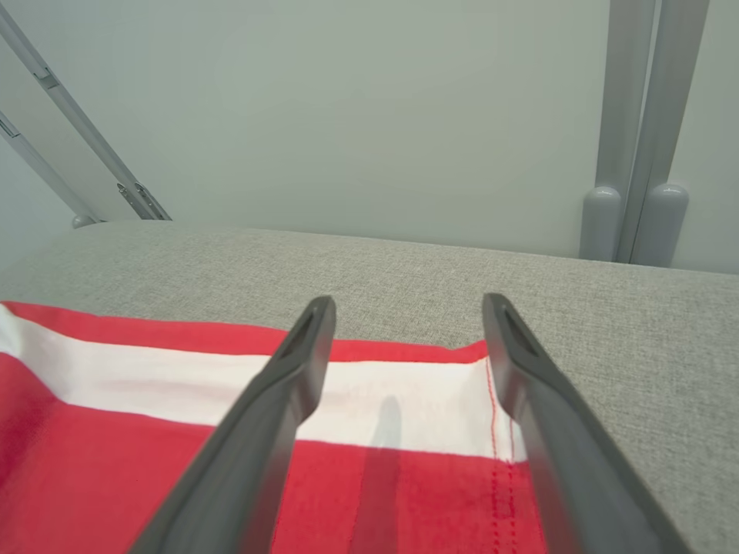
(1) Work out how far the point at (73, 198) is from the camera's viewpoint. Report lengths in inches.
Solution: 33.8
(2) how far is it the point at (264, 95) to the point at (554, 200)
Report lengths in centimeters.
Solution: 43.0
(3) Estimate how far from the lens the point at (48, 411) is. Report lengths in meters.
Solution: 0.185
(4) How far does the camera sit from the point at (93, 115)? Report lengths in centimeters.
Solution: 81.4
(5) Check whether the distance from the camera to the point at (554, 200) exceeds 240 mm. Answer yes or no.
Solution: yes
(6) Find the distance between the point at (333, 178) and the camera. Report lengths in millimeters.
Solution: 611
